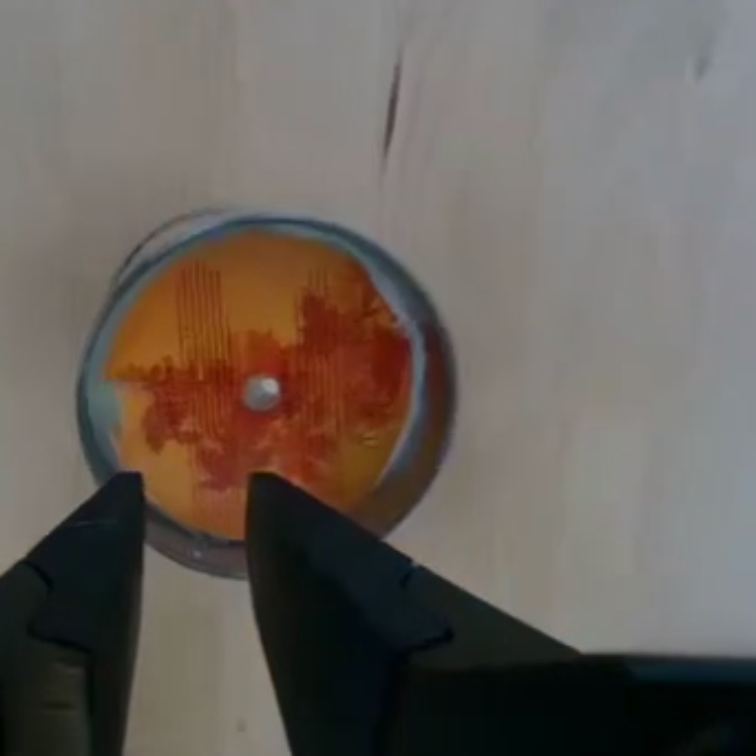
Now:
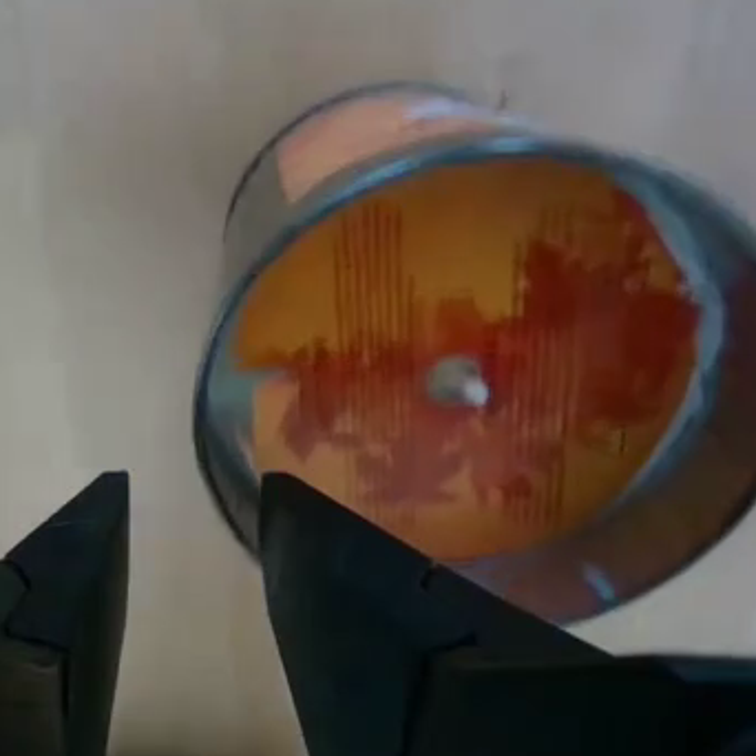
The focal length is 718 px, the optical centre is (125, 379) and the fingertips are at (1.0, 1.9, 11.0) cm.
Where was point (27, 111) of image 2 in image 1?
out of view
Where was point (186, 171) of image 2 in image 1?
[41, 282]
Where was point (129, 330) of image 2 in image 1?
out of view
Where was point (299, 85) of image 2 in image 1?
[129, 221]
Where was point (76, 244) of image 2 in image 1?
out of view
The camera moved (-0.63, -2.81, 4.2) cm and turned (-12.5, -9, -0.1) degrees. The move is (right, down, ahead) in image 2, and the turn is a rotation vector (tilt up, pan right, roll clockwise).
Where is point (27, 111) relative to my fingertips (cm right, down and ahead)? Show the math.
Same point in image 1: out of view, so can't triangulate
Estimated depth ≈ 17.6 cm
Right of the camera = (x - centre x) × depth / focal length = (27 - 125) × 17.6 / 718 = -2.4 cm
Down from the camera = (y - centre y) × depth / focal length = (111 - 379) × 17.6 / 718 = -6.6 cm
From the fingertips = (right, down, depth) - fingertips = (-2.4, -6.6, 17.6) - (1.0, 1.9, 11.0) = (-3.4, -8.5, 6.6) cm
Between the fingers? no
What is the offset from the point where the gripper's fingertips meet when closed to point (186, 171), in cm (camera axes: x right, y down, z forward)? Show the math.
Same point in image 1: (41, 282)
Lens distortion: small
With the camera's turn undone = (41, 282) rotated by (12.5, 9, 0.1) degrees = (153, 116)
Disparity in y = 116 - 171 = -55 px
Pixels from centre = 116 - 379 = -263 px
Depth = (focal length × move down - pixels from centre × move ahead) / disparity = (718 × (-2.81) - (-263) × 4.2) / (-55) = (-2017.58 - (-1104.6)) / (-55) = -912.98 / (-55) = 16.6 cm
Right of the camera = (x - centre x) × depth / focal length = (186 - 125) × 16.6 / 718 = 1.4 cm
Down from the camera = (y - centre y) × depth / focal length = (171 - 379) × 16.6 / 718 = -4.8 cm
From the fingertips = (right, down, depth) - fingertips = (1.4, -4.8, 16.6) - (1.0, 1.9, 11.0) = (0.4, -6.7, 5.6) cm
Between the fingers? no
